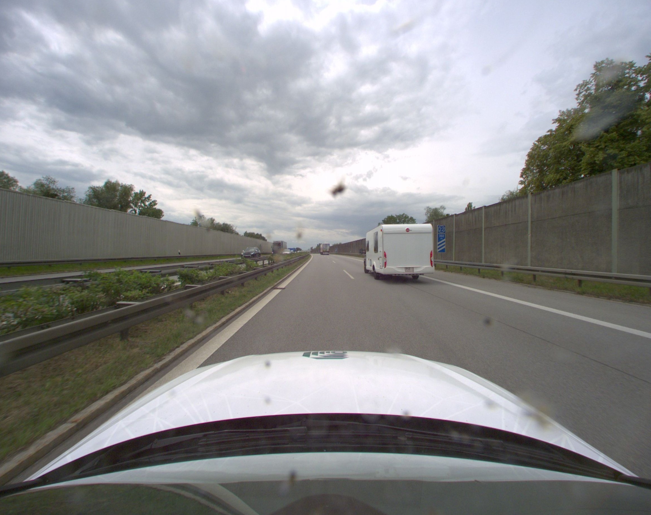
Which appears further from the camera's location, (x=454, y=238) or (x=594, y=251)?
(x=454, y=238)

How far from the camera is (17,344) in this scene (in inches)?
91.3

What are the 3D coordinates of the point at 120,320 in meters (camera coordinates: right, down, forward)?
(-2.72, 0.83, 3.59)

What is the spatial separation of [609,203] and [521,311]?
7698 millimetres

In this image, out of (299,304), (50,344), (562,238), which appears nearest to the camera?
(50,344)

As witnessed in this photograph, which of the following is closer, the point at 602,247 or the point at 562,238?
the point at 602,247

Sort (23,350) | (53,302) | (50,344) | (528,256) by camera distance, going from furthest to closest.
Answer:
(528,256)
(53,302)
(50,344)
(23,350)

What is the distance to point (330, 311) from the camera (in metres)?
6.71

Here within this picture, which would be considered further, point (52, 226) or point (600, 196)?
point (52, 226)

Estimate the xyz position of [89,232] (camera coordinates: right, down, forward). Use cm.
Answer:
(-1763, -187, 1990)

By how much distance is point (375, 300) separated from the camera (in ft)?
26.3

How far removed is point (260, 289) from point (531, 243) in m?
13.6

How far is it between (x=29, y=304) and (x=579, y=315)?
9487 millimetres

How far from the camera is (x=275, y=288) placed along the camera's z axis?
1084 centimetres

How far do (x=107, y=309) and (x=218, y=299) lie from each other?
341 centimetres

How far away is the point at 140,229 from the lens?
83.9 ft

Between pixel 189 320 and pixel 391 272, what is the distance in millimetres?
7702

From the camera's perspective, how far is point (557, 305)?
7.16m

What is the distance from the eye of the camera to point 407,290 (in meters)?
9.92

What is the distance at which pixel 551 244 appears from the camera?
12.7 metres

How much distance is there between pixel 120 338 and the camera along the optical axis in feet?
13.0

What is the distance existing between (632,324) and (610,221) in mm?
7081

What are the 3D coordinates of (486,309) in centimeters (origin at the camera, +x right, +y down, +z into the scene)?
(388, 124, 670)
